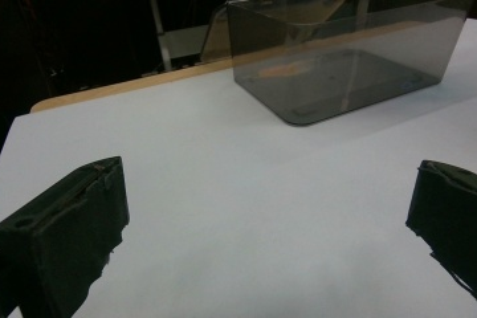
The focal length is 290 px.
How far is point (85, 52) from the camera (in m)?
1.554
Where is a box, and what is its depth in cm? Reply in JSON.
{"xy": [331, 56], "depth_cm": 25.9}
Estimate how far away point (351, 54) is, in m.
0.267
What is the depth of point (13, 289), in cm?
5.6
